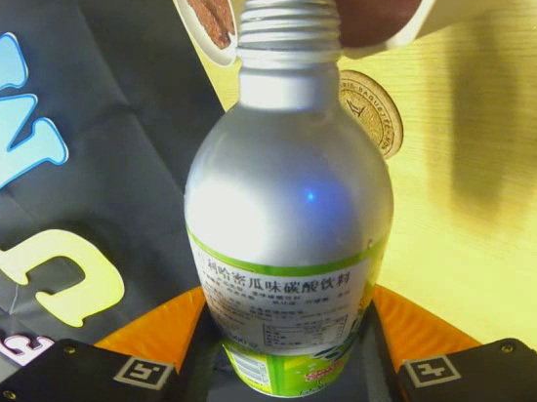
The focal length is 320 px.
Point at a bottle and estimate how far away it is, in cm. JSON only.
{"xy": [289, 207], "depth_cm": 7.4}
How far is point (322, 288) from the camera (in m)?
0.08
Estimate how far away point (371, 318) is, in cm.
11.0
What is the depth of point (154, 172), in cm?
65.3
